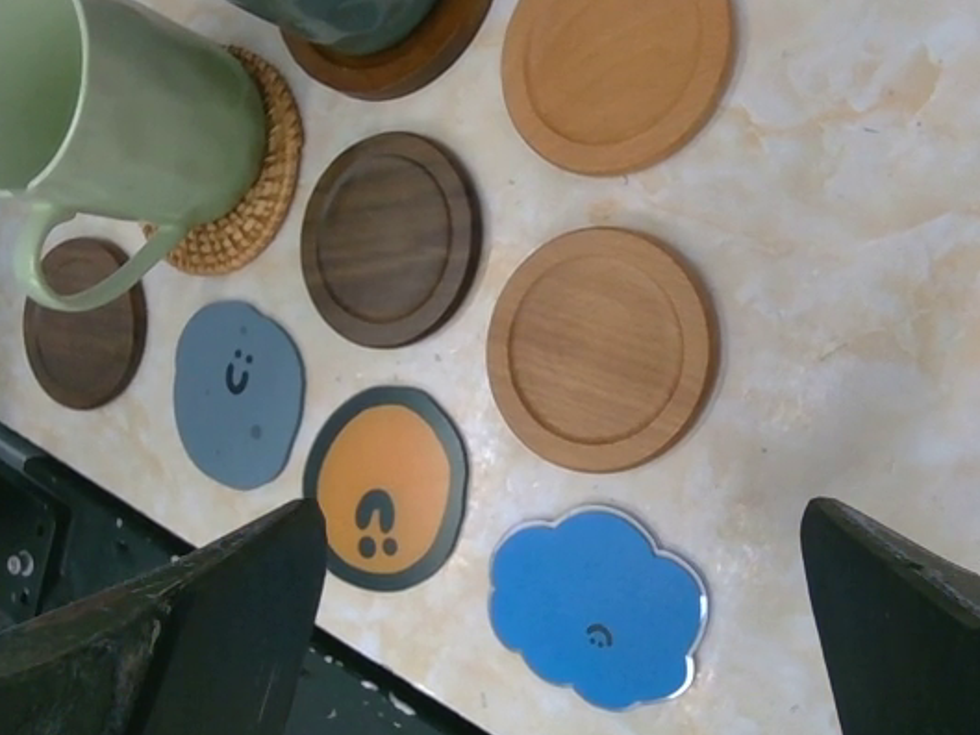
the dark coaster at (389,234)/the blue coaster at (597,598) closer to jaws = The blue coaster
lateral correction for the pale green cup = Left: 6.6 in
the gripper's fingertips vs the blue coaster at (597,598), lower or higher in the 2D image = Higher
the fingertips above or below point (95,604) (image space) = Above
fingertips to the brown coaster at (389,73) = 9.8 in
